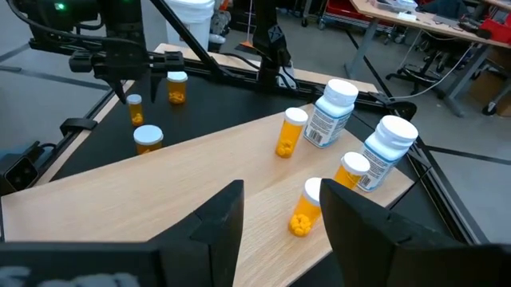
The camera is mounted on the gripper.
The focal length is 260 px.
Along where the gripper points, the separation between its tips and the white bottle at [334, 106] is 0.22 metres.
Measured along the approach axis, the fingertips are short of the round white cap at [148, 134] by 0.31 metres.
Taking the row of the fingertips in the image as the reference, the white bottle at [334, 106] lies above it.
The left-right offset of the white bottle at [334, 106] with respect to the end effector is 0.08 metres right.
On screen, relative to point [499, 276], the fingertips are higher.
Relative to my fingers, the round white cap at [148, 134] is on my left.
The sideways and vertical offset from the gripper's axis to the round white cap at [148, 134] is 0.19 metres left and 0.08 metres down.
